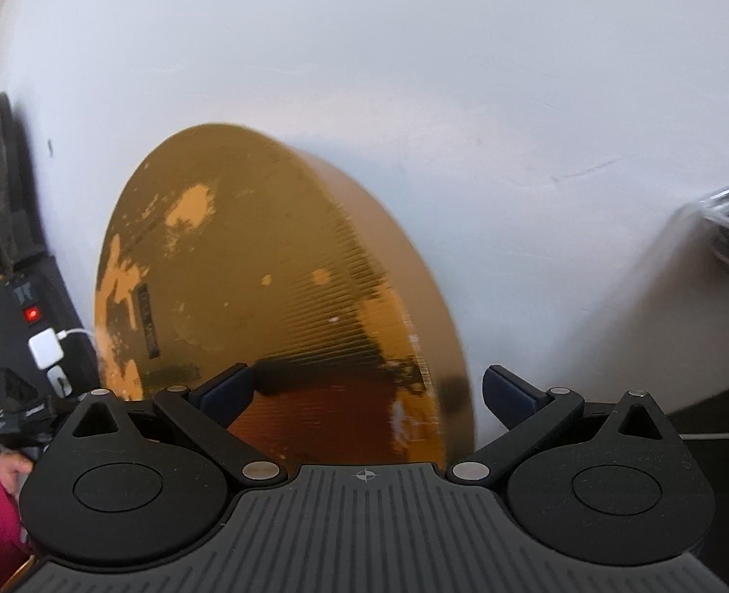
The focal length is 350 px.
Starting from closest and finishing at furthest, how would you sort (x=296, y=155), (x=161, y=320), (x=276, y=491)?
(x=276, y=491) < (x=296, y=155) < (x=161, y=320)

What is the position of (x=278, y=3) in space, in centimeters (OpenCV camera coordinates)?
(-5.9, -19.4, 17.3)

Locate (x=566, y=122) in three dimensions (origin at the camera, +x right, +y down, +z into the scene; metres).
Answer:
(0.105, -0.090, 0.148)

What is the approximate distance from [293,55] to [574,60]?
169 mm

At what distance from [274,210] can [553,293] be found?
157mm

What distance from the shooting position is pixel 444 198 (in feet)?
0.629

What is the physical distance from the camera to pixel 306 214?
0.129m

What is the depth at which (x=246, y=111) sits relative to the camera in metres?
0.215

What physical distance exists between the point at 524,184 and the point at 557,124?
0.039 metres

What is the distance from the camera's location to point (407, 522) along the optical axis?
4.7 cm

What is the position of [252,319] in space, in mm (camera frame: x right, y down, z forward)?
(-47, 10, 144)

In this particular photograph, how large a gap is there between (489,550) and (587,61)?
0.681 feet

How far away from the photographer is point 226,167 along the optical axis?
0.152 meters

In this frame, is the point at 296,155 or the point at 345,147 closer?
the point at 296,155

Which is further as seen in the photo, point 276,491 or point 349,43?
point 349,43

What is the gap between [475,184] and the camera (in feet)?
0.595

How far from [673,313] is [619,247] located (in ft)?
0.197

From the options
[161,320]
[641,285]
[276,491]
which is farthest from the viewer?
[161,320]

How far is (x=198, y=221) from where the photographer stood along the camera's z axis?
165mm

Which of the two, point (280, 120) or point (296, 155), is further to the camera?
point (280, 120)

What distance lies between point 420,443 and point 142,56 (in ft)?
1.208

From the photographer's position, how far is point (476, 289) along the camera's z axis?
20.4cm

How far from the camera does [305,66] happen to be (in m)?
0.187
